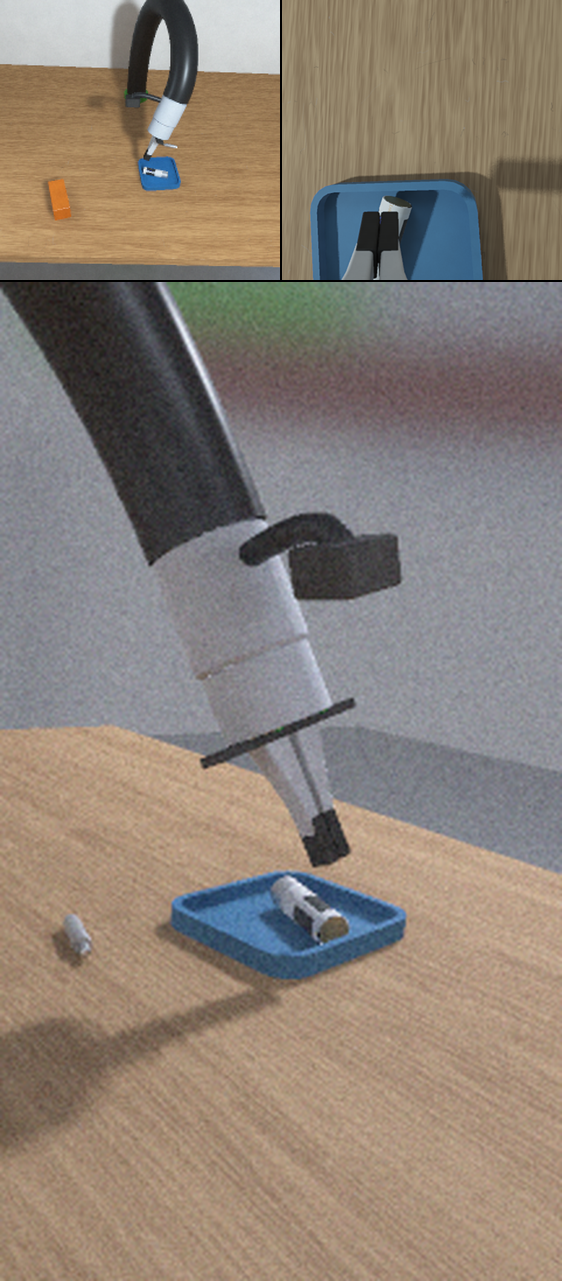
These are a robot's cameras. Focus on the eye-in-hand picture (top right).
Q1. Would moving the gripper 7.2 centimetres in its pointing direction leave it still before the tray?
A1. Nope

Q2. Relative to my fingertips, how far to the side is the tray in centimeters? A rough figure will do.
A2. right 3

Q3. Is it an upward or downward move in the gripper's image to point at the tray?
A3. down

